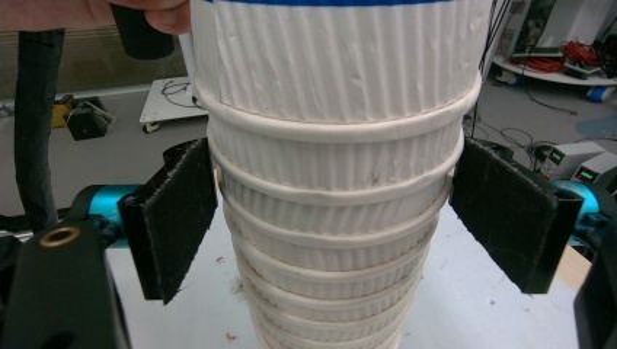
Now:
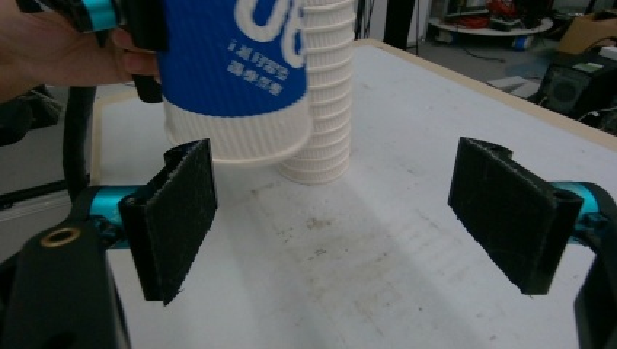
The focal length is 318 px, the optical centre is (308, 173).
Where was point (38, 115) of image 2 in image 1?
[89, 127]
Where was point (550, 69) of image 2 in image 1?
out of view
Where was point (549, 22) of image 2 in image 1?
out of view
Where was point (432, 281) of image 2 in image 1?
out of view
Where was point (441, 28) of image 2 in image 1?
[504, 68]
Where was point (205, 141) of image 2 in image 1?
on the gripper
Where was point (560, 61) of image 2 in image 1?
out of view
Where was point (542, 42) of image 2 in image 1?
out of view
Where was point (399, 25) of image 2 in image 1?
hidden
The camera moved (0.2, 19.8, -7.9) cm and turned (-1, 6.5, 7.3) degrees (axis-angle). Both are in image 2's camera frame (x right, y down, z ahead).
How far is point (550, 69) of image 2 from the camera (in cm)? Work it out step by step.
Same point in image 1: out of view, so can't triangulate
Depth by eye ≈ 133.4 cm
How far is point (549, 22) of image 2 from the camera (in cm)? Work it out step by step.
Same point in image 1: out of view, so can't triangulate
Depth by eye ≈ 262.6 cm
